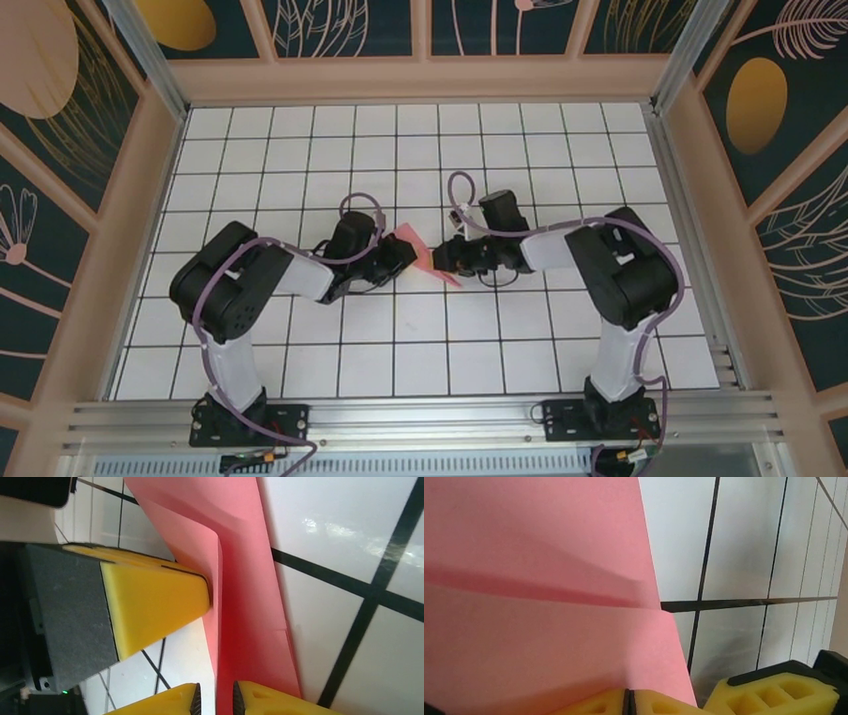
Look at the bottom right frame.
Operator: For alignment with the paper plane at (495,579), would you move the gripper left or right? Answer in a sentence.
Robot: To reach the paper plane at (495,579), the hand has to go left.
